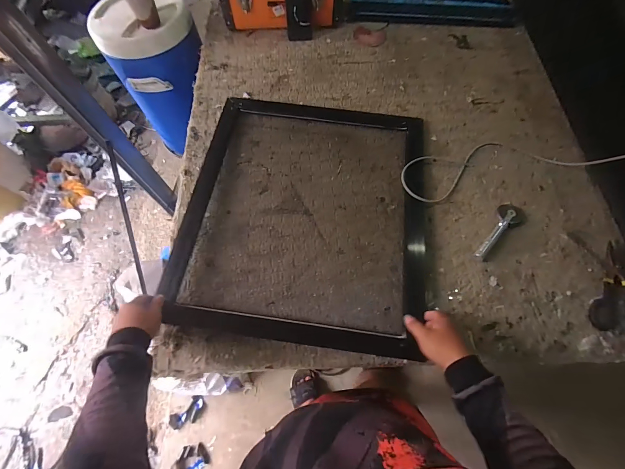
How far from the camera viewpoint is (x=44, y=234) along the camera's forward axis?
1.778 metres

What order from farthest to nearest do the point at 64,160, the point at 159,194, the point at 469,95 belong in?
1. the point at 64,160
2. the point at 159,194
3. the point at 469,95

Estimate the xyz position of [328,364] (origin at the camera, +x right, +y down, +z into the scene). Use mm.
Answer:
(32, 253, 580)

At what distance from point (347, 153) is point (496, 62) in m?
0.511

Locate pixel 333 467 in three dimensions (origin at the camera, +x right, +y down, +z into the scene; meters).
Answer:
(0.020, 0.220, 0.281)

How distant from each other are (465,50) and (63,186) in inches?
86.09

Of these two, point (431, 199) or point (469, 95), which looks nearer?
point (431, 199)

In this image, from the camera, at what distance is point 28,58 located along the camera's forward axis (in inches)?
28.10

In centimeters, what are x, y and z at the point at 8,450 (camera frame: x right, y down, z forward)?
(-135.6, 96.5, 133.0)

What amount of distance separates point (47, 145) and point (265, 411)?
212.6 centimetres

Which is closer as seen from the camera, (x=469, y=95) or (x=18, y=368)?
(x=469, y=95)

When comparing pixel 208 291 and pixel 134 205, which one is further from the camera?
pixel 134 205

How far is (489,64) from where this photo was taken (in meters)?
0.836

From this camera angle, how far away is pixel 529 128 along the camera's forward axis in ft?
2.531

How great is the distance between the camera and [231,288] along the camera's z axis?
24.83 inches

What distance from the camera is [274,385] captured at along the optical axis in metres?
1.311

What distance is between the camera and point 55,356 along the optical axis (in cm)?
150.0

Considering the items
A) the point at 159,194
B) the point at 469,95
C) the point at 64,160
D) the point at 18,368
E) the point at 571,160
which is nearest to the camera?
the point at 571,160

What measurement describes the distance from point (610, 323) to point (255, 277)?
2.369 feet

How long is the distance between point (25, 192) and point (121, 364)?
190.3 cm

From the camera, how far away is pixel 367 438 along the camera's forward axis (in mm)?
322

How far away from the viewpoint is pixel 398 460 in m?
0.291

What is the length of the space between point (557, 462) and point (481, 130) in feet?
2.311
